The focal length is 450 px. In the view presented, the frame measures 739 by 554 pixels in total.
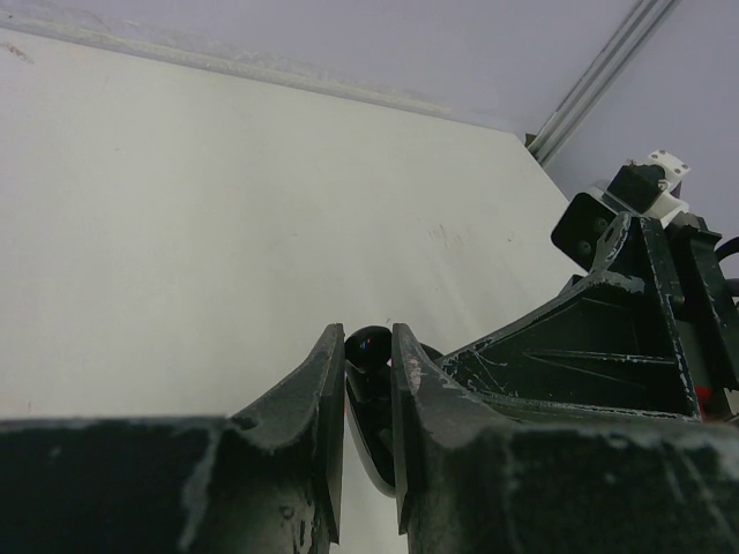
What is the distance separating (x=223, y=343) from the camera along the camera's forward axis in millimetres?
297

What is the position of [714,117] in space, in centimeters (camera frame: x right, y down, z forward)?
(42.1, -19.8, 55.5)

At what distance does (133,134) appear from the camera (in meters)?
0.386

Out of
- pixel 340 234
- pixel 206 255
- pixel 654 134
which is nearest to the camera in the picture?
pixel 206 255

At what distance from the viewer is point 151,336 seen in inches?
11.02

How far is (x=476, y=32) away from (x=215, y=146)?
14.68 inches

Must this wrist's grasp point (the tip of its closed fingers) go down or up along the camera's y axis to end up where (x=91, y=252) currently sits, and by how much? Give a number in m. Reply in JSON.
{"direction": "up", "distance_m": 0.035}

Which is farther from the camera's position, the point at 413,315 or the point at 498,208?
the point at 498,208

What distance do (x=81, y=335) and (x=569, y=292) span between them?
0.870 feet

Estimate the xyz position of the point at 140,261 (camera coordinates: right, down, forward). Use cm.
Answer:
(-16.3, -1.0, 31.0)

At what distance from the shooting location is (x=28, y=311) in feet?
0.850

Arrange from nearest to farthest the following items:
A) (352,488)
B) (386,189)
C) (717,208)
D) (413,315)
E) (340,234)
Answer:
(352,488)
(413,315)
(340,234)
(386,189)
(717,208)

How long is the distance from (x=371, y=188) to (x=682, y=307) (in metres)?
0.350

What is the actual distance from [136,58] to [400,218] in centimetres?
31.8

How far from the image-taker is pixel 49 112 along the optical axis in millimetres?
363

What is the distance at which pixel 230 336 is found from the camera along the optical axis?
30.2 cm

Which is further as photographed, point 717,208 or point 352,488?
point 717,208

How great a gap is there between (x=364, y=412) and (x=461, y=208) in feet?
1.350

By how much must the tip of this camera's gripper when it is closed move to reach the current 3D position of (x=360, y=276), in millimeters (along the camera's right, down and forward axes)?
(-11, -19, 238)

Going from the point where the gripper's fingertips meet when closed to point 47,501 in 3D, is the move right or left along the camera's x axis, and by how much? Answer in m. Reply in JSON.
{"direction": "left", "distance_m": 0.020}

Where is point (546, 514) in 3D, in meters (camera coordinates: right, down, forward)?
(0.012, 0.016, 0.030)

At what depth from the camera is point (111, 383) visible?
0.828 feet

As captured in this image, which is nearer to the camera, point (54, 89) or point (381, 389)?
point (381, 389)

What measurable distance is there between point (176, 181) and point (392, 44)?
1.089 ft

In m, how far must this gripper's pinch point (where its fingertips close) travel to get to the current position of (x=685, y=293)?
0.121

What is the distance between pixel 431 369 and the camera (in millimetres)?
104

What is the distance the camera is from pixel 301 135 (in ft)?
1.601
